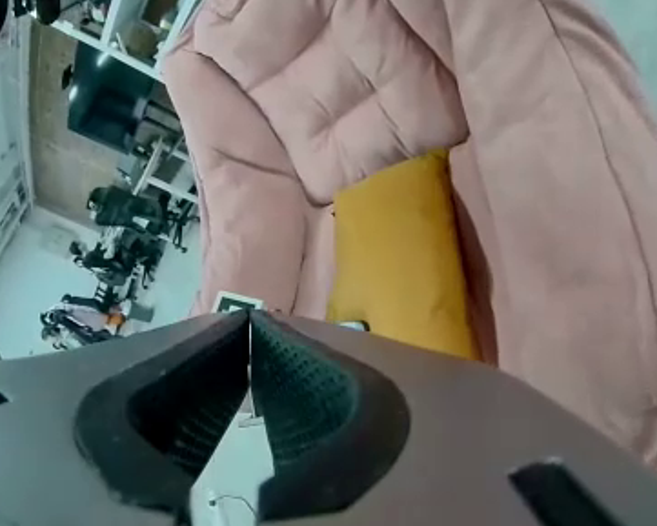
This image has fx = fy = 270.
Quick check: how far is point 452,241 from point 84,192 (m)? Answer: ~5.159 metres.
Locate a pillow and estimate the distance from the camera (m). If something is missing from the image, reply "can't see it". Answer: 410,248, 0.384 metres
